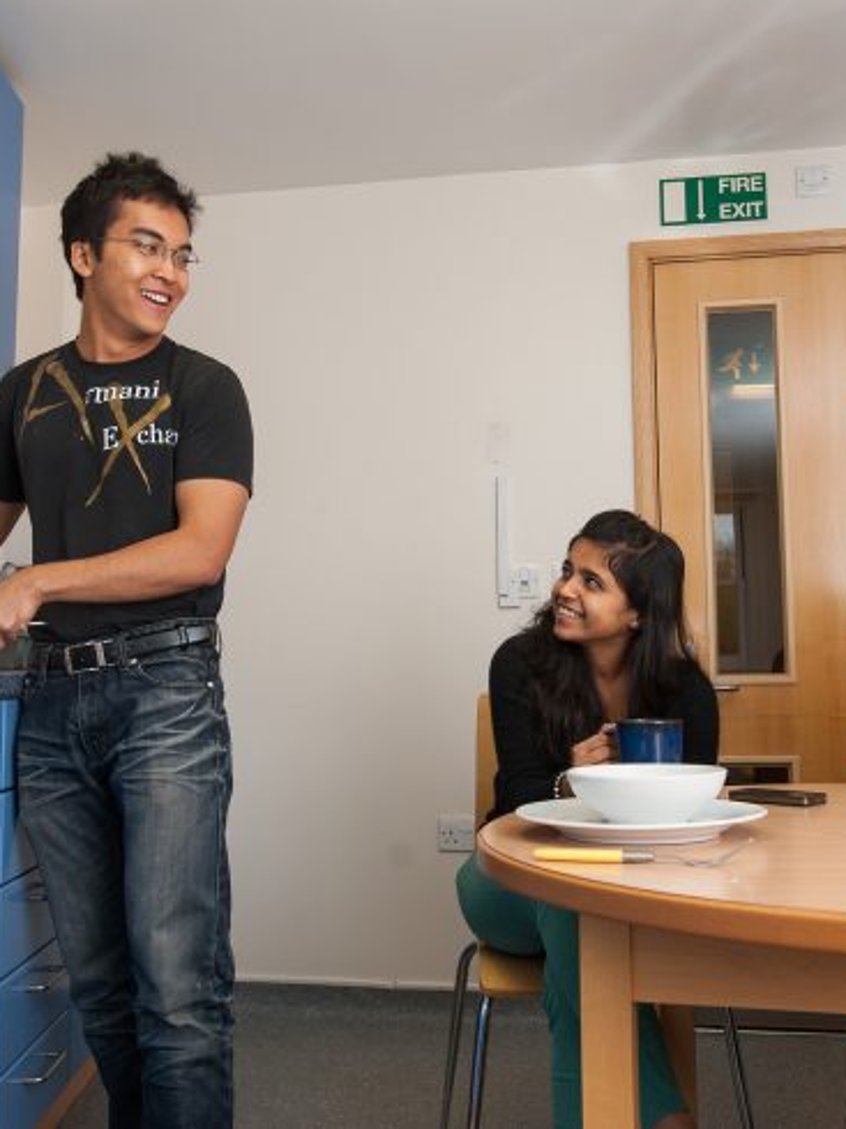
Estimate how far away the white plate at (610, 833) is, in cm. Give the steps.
Edges: (515, 814), (766, 814)
Physical size ≈ 23.1 cm
Size in pixels = 766 - 515 = 251 px
Focal length ≈ 1130 px
Distance = focal length × physical size / size in pixels = 1130 × 23.1 / 251 = 104.0 cm
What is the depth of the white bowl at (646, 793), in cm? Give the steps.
Edges: (568, 787), (725, 784)
Physical size ≈ 14.2 cm
Size in pixels = √((725 - 568)² + (787 - 784)²) = 157 px
Distance = focal length × physical size / size in pixels = 1130 × 14.2 / 157 = 102.2 cm
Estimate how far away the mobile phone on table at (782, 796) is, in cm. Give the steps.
Edges: (727, 792), (826, 799)
Physical size ≈ 12.2 cm
Size in pixels = √((826 - 727)² + (799 - 792)²) = 99 px
Distance = focal length × physical size / size in pixels = 1130 × 12.2 / 99 = 139.3 cm
